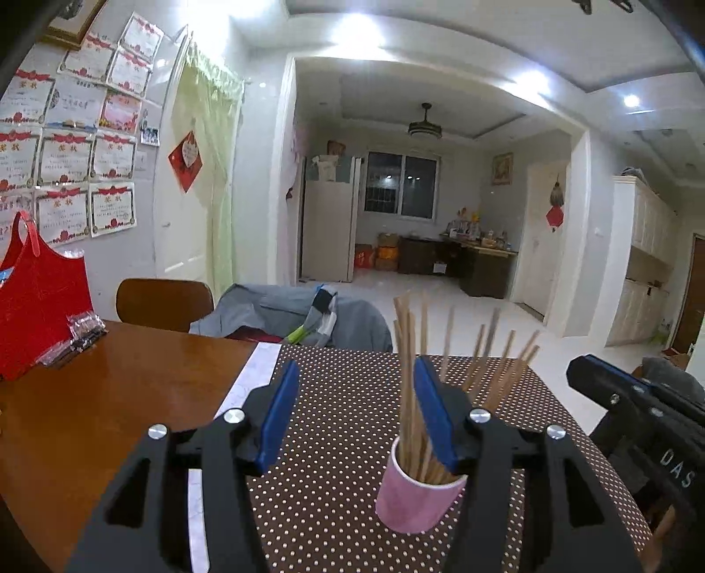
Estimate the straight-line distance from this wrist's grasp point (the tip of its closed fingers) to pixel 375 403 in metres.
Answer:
0.343

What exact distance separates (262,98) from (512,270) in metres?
3.802

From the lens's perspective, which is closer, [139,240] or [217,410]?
[217,410]

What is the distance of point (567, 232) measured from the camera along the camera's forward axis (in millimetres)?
2387

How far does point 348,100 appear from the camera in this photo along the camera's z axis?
3.170 meters

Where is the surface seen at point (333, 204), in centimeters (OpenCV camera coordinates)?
(-28.9, -123.2, 356.1)

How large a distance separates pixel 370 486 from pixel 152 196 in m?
1.479

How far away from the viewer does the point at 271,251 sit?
2.241 m

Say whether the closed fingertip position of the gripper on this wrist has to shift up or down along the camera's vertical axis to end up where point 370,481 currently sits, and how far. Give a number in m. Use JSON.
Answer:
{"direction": "down", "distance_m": 0.201}

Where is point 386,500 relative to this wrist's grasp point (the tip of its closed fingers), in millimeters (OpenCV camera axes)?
(32, 173, 84)

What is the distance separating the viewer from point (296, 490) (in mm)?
259

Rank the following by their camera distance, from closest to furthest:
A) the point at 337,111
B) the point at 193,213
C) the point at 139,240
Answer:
1. the point at 139,240
2. the point at 193,213
3. the point at 337,111

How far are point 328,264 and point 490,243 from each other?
241.2cm

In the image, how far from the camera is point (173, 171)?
1.172m

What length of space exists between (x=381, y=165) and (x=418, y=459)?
469.6 cm

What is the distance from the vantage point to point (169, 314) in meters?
0.735

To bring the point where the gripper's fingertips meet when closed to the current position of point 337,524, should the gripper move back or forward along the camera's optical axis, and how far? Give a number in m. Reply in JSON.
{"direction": "forward", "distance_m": 0.087}

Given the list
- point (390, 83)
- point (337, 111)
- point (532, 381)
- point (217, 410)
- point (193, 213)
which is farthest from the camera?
point (337, 111)

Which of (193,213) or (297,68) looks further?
(297,68)

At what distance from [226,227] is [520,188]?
12.868 feet

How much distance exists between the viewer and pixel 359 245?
4.496 m

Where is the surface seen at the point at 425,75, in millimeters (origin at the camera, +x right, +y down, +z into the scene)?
(690, -2132, 1928)

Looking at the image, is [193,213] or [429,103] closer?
[193,213]

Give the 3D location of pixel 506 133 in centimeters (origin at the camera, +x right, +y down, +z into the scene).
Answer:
(231.8, -245.7, 313.0)

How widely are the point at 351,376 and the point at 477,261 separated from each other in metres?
3.518

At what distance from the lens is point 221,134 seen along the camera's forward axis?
166.3 cm

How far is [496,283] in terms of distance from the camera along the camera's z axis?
3607mm
